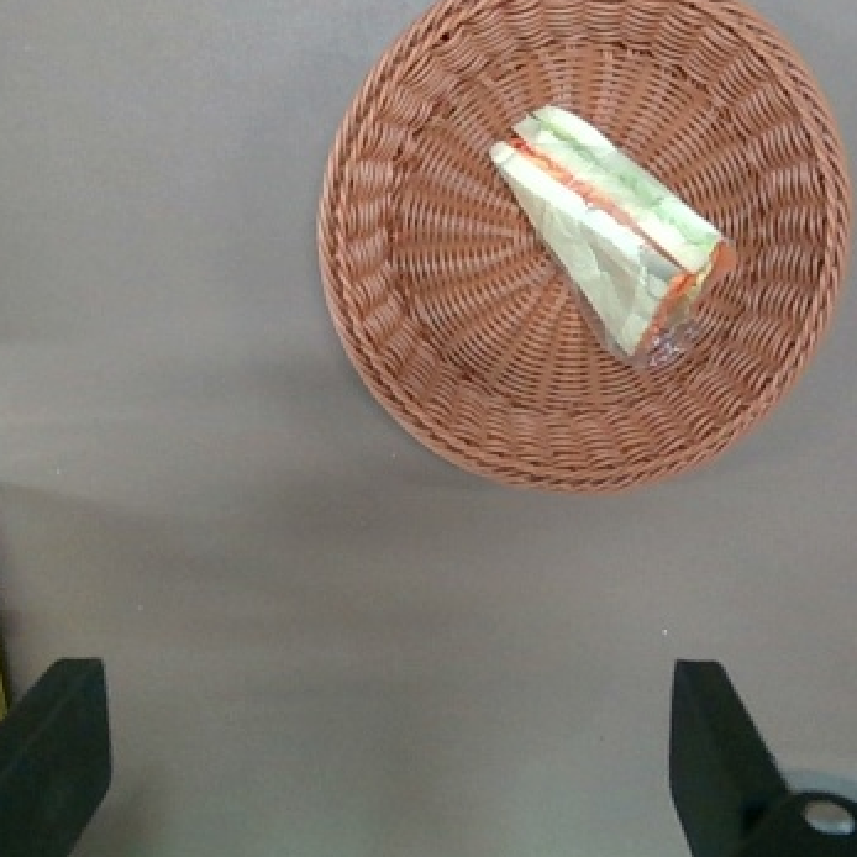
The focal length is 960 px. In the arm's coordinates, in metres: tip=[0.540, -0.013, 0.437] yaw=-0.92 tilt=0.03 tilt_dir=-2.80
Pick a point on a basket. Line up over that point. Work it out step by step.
Basket: at (413, 295)
Going straight down, the gripper lands at: (450, 321)
Error right in the image ≈ -0.022 m
Error up in the image ≈ 0.016 m
Image right, in the arm's axes = (cos(yaw), sin(yaw)) = (cos(-0.92), sin(-0.92)) = (0.606, -0.796)
Image up, in the arm's axes = (-sin(yaw), cos(yaw)) = (0.796, 0.606)
Move = error right × image right + error up × image up = -0.022 × (0.606, -0.796) + 0.016 × (0.796, 0.606) = (-0.001, 0.027) m
Target = tip + move = (0.540, -0.013) + (-0.001, 0.027) = (0.539, 0.014) m
Length of the move = √((-0.001)² + 0.027²) = 0.027 m
Already lined up (within 0.02 m)? 0.027 ≥ 0.02, so no
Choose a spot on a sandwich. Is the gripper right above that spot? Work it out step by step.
Sandwich: at (613, 235)
Going straight down, the gripper lands at: (450, 321)
Error right in the image ≈ 0.083 m
Error up in the image ≈ 0.056 m
Image right, in the arm's axes = (cos(yaw), sin(yaw)) = (cos(-0.92), sin(-0.92)) = (0.606, -0.796)
Image up, in the arm's axes = (-sin(yaw), cos(yaw)) = (0.796, 0.606)
Move = error right × image right + error up × image up = 0.083 × (0.606, -0.796) + 0.056 × (0.796, 0.606) = (0.095, -0.032) m
Target = tip + move = (0.540, -0.013) + (0.095, -0.032) = (0.635, -0.045) m
Length of the move = √(0.095² + (-0.032)²) = 0.100 m
Lined up (within 0.02 m)? 0.100 ≥ 0.02, so no
